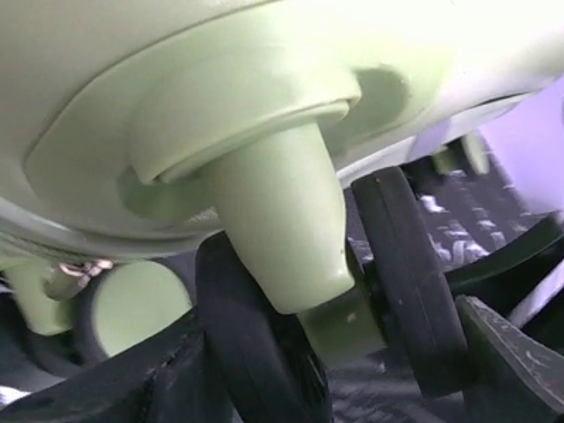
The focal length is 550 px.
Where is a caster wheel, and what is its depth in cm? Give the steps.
Pixel: (276, 378)
Edge pixels: (219, 362), (299, 322)
Apparent size = √((299 − 219)² + (362 − 322)²) = 89 px
True size ≈ 1.8 cm
Distance = focal length × true size ÷ apparent size = 550 × 1.8 ÷ 89 = 11.1 cm
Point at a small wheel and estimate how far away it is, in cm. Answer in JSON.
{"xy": [137, 297], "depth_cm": 22.9}
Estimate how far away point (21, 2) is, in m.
0.08
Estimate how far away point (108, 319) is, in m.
0.22
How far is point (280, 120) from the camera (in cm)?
9.1
